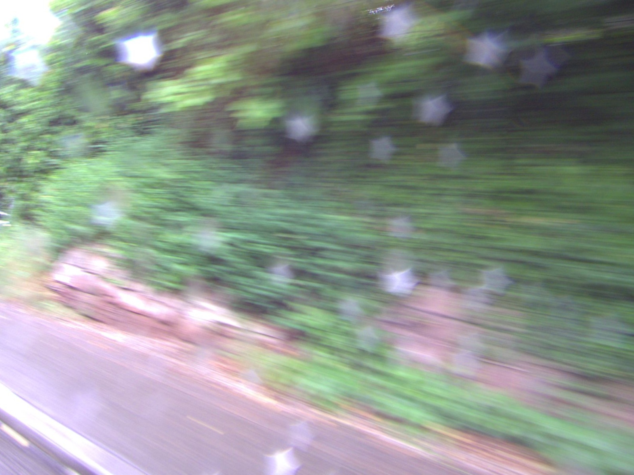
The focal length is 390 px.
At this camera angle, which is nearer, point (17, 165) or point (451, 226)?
point (451, 226)

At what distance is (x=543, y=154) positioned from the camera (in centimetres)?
333

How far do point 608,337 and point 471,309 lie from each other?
958mm

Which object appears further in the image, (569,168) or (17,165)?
(17,165)

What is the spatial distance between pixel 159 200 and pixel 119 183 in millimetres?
784

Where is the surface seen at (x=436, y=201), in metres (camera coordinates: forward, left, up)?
(3.69, -1.10, 0.32)

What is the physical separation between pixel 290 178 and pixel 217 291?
147 centimetres

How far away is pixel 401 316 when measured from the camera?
386 cm

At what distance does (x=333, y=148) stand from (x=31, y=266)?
447 centimetres

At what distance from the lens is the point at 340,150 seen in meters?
4.26

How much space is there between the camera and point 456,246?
357cm

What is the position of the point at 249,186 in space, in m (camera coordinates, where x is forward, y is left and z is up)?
(4.74, 0.83, 0.60)

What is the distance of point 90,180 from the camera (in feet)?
16.9

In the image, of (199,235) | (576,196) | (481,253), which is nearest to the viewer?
(576,196)

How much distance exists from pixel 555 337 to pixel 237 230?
10.0ft

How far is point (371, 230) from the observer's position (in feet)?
13.0

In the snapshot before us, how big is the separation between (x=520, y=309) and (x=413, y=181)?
143cm

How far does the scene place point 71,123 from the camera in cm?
675

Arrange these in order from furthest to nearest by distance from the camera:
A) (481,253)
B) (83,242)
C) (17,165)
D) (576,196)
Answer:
1. (17,165)
2. (83,242)
3. (481,253)
4. (576,196)

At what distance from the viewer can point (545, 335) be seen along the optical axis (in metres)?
3.14

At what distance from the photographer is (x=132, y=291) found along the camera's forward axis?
477cm

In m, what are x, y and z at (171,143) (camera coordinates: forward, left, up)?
(5.78, 2.18, 1.36)

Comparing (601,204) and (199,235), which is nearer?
(601,204)
